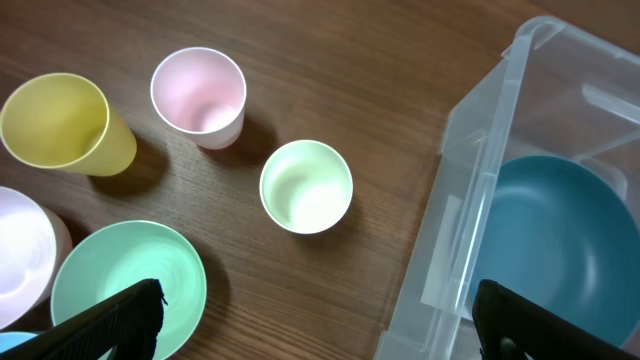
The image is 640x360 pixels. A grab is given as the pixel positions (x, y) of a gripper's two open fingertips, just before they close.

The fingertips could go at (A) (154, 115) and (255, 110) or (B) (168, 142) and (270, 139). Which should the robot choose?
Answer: A

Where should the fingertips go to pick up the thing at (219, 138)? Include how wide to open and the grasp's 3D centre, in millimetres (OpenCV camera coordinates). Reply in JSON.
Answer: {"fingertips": [[157, 122], [252, 85]], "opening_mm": 90, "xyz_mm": [-103, -70, 293]}

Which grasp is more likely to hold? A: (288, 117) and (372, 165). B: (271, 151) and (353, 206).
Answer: B

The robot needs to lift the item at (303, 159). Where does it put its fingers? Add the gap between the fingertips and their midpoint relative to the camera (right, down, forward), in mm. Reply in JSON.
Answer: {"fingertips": [[259, 167], [348, 214]], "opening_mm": 90, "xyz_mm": [-14, 10, 291]}

